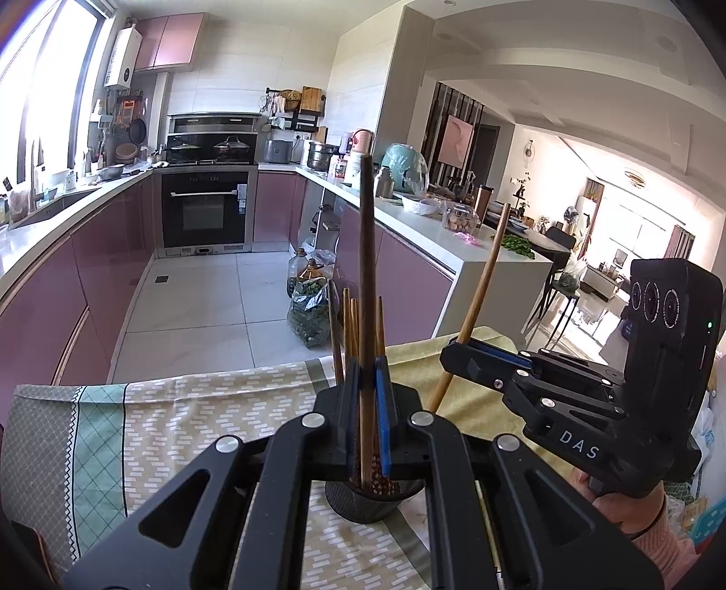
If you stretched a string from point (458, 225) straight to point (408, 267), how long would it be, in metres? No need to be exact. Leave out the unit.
0.27

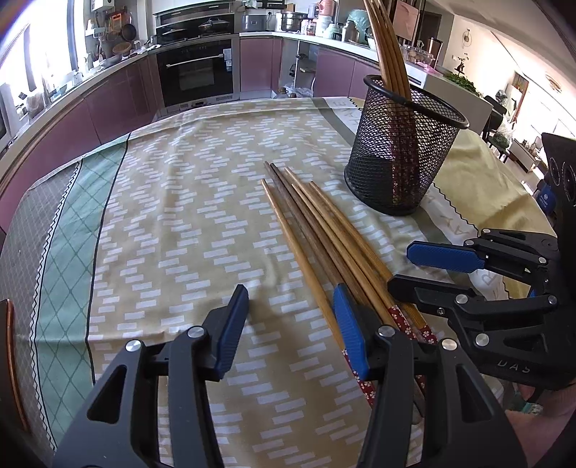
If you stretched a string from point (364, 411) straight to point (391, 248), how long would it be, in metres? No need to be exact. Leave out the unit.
0.12

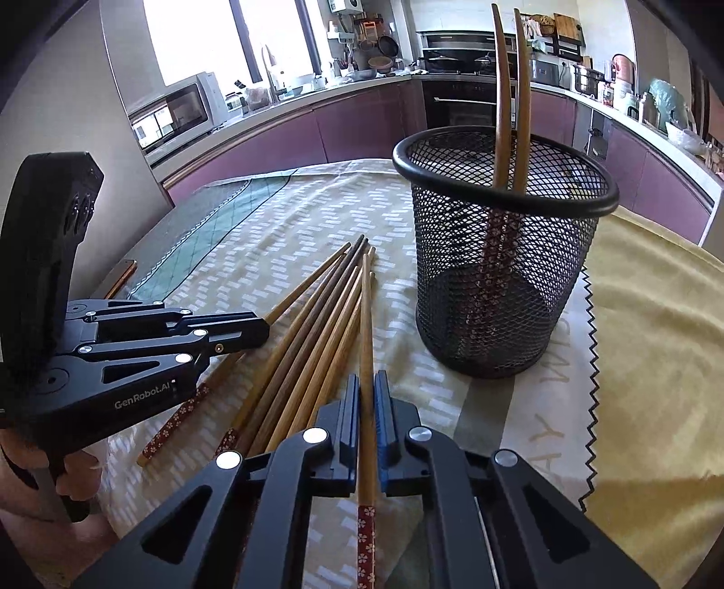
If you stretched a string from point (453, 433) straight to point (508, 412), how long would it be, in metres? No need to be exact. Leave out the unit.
0.03

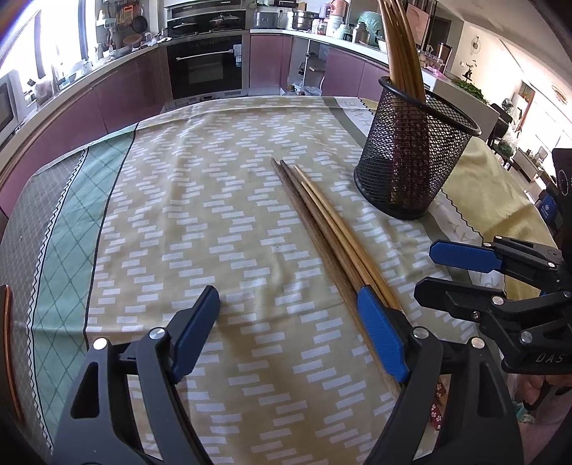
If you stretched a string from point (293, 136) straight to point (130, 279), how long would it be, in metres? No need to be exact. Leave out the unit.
0.21

